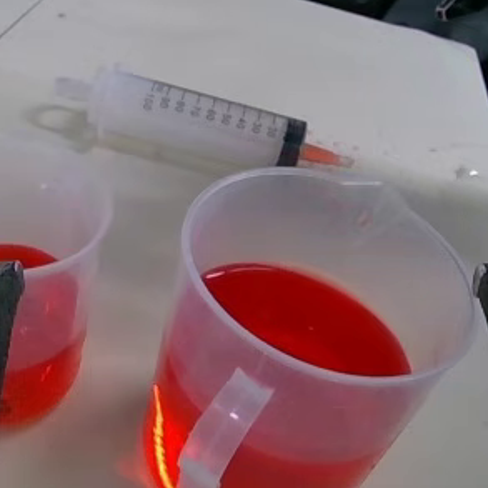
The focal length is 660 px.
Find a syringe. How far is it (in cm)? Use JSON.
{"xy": [197, 117], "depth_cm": 39.1}
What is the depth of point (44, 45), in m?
0.481
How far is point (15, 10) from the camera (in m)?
0.515
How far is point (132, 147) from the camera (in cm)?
40.6
